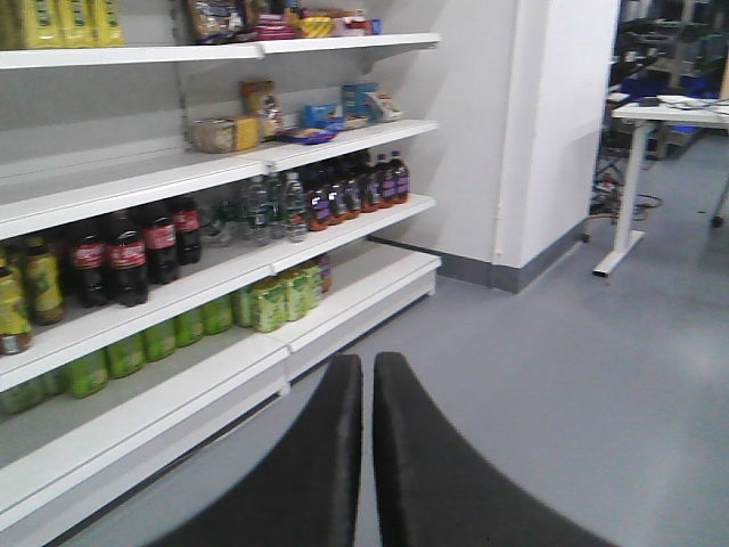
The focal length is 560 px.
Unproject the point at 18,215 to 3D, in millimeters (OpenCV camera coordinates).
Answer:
(-654, -74, 1088)

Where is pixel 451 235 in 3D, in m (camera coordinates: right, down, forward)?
(0.403, -0.086, 2.496)

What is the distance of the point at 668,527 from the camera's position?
1243mm

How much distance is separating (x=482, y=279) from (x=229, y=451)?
1370 mm

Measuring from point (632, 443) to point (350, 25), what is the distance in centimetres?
144.1

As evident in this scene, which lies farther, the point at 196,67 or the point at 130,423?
the point at 196,67

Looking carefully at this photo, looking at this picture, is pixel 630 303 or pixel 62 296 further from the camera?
pixel 630 303

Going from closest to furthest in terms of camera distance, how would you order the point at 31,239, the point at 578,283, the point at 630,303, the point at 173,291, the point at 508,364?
the point at 31,239
the point at 173,291
the point at 508,364
the point at 630,303
the point at 578,283

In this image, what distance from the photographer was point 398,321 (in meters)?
2.133

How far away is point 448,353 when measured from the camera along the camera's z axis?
1.915 metres

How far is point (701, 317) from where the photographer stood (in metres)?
2.153

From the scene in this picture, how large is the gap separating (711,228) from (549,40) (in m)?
1.781

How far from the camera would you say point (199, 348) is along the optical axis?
166.6 cm

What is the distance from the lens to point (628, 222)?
2.695 metres

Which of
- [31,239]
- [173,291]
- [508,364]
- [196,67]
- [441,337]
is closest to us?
[31,239]

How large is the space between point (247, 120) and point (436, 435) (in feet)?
5.550

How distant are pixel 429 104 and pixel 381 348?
105.9 cm

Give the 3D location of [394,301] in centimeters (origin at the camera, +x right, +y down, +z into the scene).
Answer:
(12.8, 17.7, 212.9)

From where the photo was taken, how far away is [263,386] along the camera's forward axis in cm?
164.6

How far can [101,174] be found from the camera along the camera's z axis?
1.406 metres

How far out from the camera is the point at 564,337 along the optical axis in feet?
6.609

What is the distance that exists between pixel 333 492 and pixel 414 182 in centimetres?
250.1

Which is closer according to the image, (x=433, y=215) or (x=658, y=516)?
(x=658, y=516)
